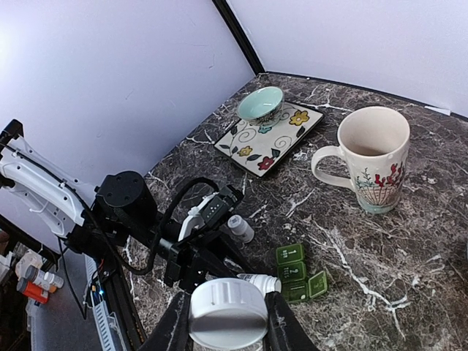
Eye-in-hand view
What's the z-distance of the bottle located at (238, 224) from the camera? Tell me briefly.
Somewhere near 39.5 centimetres.

Which way should I jog the tool to line it up with the bottle located at (238, 224), left or right? Tell me briefly.
Should be right.

